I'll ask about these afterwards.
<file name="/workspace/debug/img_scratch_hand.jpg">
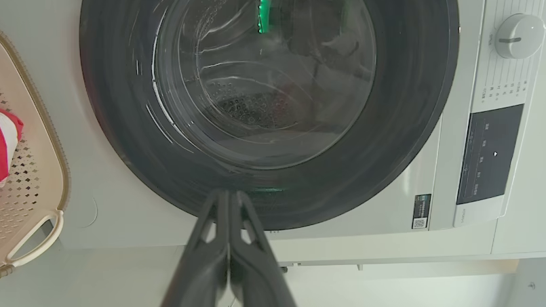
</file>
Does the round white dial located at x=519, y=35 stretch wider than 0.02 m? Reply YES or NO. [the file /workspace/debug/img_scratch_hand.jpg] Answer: YES
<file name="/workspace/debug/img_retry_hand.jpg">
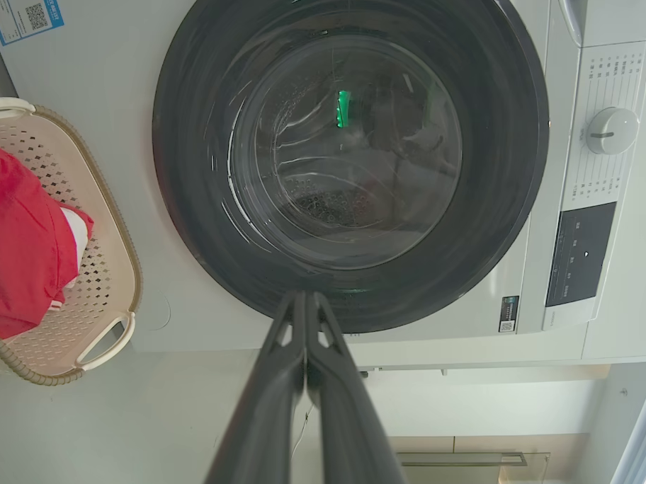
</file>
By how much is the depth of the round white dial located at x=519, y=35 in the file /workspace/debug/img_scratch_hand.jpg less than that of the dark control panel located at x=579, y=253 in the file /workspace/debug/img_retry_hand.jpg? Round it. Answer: 0.08 m
